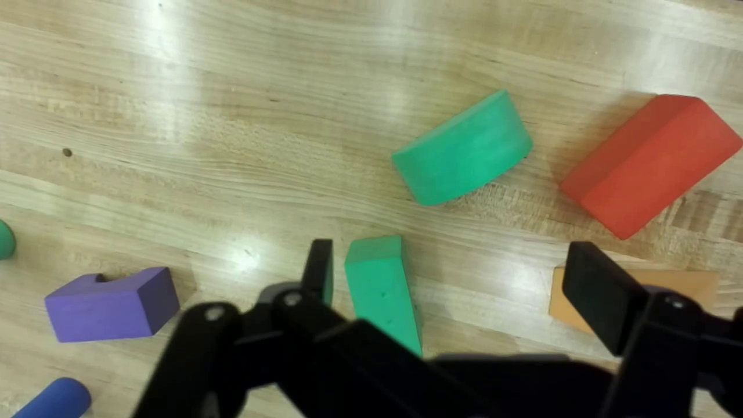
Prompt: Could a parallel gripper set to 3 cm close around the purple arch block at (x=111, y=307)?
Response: Nope

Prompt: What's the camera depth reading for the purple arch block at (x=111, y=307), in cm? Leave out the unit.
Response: 29.1

